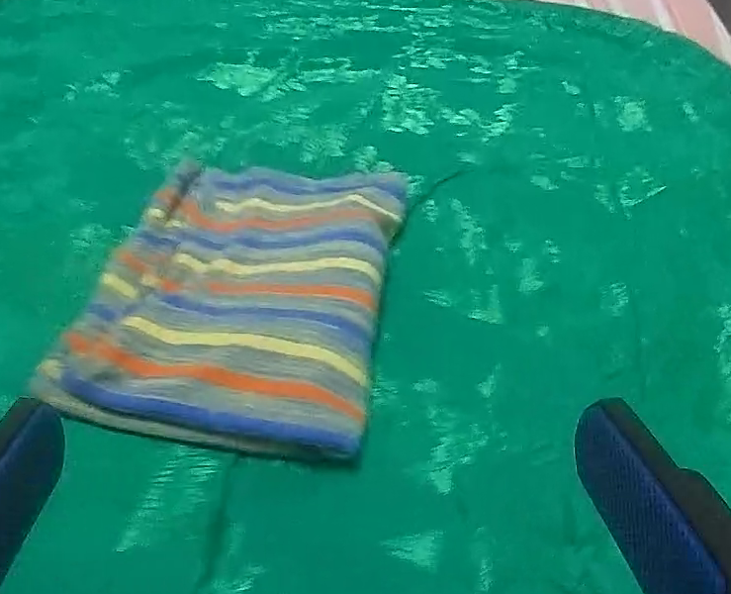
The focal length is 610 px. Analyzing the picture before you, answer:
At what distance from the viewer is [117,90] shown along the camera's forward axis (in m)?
0.643

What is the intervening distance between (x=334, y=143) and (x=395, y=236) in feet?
0.499

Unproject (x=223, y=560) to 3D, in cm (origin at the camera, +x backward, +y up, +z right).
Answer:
(-26.7, -12.8, -6.5)

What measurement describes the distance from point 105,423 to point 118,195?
9.42 inches

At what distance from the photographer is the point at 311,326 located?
38.3 centimetres

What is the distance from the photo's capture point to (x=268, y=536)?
11.01 inches

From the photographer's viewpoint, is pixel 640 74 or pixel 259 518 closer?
pixel 259 518

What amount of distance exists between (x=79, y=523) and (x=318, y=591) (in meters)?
0.123

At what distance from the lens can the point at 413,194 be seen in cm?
50.4

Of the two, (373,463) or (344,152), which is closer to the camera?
(373,463)

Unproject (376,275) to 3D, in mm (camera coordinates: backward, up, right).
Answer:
(-424, 15, 8)

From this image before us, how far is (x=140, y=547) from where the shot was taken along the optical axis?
266 mm

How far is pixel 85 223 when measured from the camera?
1.481 feet

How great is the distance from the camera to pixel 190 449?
0.312m

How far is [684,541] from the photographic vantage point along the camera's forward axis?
0.249ft

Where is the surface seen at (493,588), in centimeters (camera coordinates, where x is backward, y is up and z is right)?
(-26.3, -14.0, 6.2)

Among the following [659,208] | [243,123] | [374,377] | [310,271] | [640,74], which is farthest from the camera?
[640,74]

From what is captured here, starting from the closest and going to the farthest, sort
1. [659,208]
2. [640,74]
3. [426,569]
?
[426,569] → [659,208] → [640,74]

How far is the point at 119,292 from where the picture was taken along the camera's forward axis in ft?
1.272

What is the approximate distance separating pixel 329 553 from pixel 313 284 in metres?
0.191

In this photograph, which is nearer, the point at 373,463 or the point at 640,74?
the point at 373,463

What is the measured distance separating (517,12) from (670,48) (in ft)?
0.871
